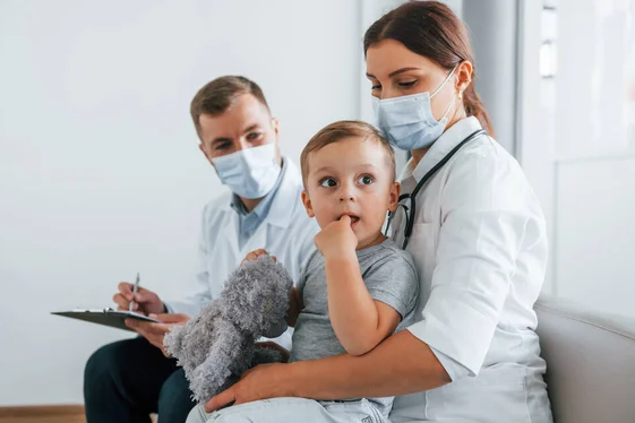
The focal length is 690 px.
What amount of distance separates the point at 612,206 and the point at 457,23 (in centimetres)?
135

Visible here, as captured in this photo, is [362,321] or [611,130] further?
[611,130]

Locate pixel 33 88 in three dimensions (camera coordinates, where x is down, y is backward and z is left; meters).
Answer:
(-0.52, -2.95, 1.21)

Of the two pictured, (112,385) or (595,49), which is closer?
(112,385)

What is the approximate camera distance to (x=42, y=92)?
295 cm

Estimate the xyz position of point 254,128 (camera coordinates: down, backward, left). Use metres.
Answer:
(-0.24, -1.99, 0.18)

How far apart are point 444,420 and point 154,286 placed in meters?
2.04

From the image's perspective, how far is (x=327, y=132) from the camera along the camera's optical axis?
1.33 meters

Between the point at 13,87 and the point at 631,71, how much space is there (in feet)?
7.94

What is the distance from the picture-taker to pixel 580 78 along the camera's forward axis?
246 centimetres

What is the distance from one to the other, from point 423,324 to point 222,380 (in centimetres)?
40

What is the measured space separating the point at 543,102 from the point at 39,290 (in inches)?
86.5

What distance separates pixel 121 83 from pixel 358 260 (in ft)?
6.61

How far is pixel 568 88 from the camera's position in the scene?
2.46 metres

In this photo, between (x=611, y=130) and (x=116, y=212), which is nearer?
(x=611, y=130)

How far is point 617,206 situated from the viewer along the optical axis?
7.98 feet

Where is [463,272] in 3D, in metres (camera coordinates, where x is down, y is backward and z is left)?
(0.10, -1.14, -0.24)

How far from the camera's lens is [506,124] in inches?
86.8

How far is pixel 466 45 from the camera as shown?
4.61 feet

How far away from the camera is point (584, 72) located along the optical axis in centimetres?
245

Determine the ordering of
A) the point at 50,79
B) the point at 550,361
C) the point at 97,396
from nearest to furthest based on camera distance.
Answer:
the point at 550,361 → the point at 97,396 → the point at 50,79

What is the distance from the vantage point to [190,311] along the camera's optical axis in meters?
2.12

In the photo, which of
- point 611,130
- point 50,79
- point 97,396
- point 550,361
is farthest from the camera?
point 50,79
